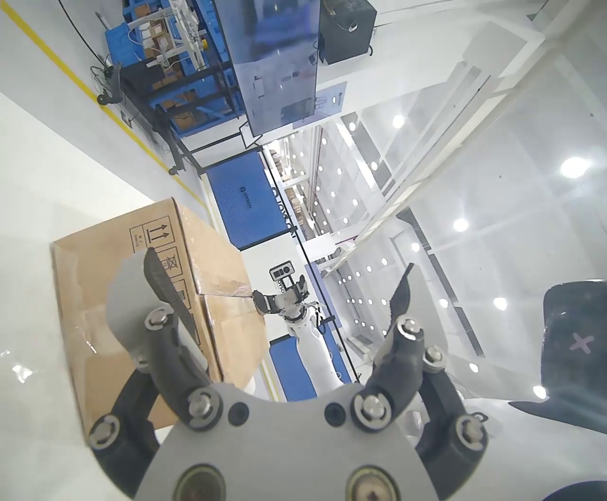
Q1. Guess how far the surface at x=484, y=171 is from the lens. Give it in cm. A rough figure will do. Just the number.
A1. 377

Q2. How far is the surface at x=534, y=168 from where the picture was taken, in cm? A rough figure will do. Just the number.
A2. 306

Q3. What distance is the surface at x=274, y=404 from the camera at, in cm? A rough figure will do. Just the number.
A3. 6

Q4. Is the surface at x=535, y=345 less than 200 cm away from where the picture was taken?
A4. nope

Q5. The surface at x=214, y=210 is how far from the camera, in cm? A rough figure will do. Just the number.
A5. 357

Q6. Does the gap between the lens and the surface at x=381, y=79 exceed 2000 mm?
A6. yep

